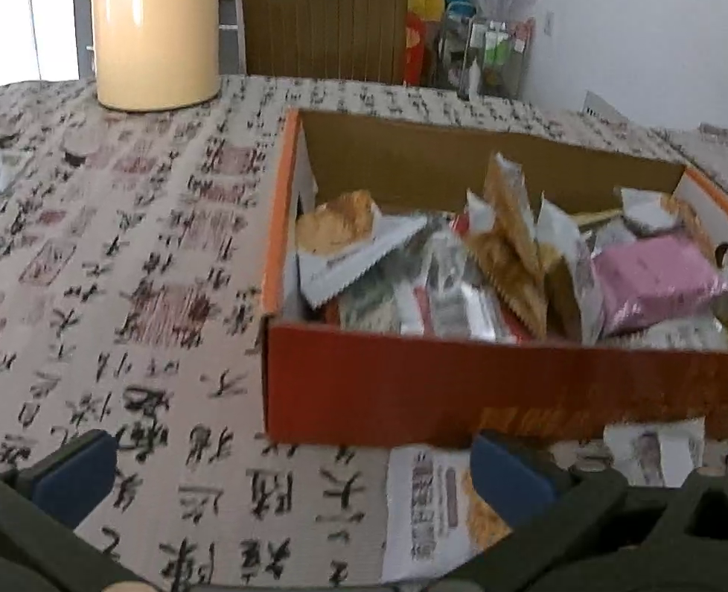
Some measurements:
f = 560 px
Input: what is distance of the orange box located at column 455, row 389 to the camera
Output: Roughly 21.2 centimeters from the viewpoint.
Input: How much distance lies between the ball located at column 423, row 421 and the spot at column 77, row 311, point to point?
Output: There isn't a ball in this view.
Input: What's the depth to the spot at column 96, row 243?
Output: About 33.6 centimeters from the camera.
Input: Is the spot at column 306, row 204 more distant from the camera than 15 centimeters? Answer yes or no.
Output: Yes.
